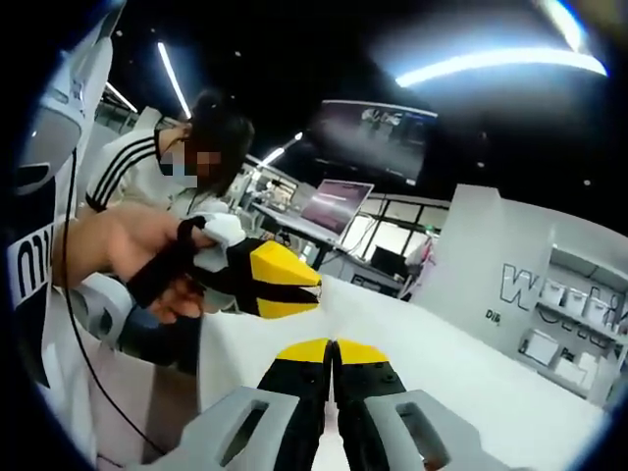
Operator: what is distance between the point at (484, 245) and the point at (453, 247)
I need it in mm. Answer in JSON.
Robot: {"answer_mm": 477}
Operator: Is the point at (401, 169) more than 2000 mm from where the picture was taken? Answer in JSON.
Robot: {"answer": false}
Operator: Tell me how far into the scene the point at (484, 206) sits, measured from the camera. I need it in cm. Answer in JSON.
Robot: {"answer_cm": 238.0}
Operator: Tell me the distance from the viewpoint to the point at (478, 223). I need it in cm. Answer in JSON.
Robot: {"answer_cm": 240.4}
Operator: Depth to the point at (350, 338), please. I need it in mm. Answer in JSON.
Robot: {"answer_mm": 325}
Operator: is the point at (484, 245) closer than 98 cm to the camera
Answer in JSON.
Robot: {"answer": false}
